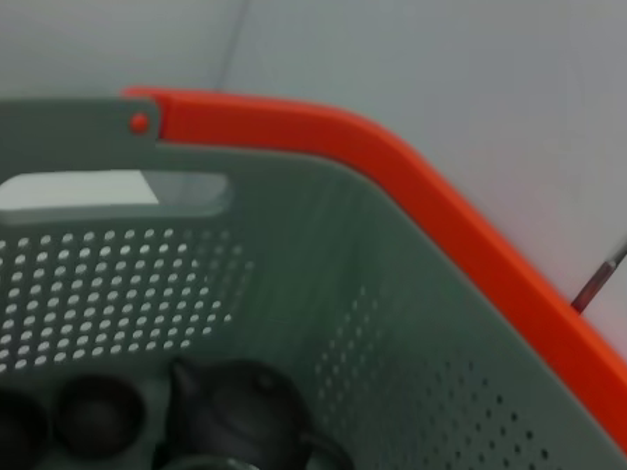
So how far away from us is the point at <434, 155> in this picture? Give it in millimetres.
~536 mm

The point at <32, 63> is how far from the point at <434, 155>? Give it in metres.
~0.377 m

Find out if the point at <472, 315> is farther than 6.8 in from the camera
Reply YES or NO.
YES

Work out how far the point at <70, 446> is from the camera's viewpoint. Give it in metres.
~0.435 m

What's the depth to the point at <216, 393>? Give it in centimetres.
~45.3 cm

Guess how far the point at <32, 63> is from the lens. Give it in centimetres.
~72.2 cm

